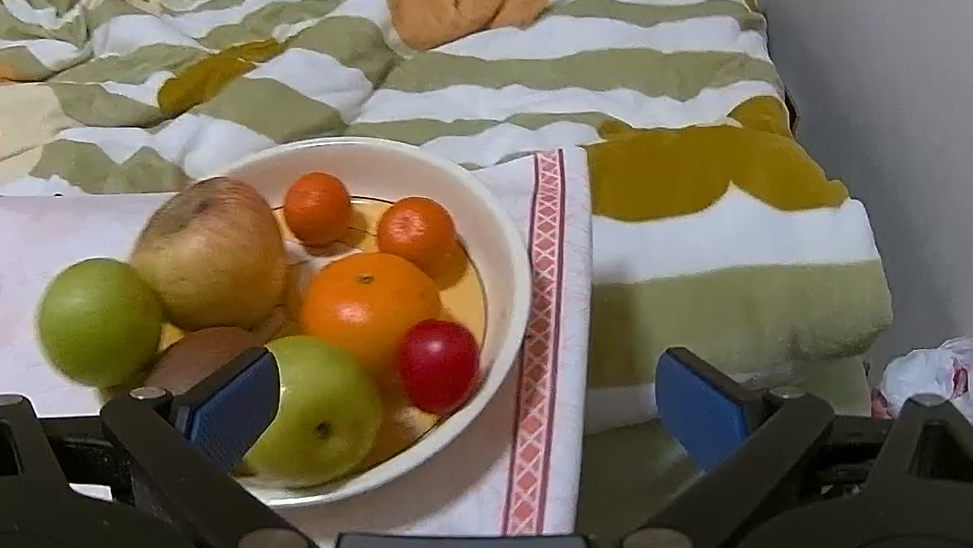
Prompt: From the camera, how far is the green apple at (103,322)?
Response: Approximately 21.8 cm.

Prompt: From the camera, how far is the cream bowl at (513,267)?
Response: Approximately 27.6 cm.

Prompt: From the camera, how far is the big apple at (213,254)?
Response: Approximately 25.5 cm.

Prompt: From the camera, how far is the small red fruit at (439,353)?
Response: Approximately 22.9 cm.

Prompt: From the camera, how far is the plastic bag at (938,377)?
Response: Approximately 49.6 cm.

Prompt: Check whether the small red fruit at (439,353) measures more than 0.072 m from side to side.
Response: nope

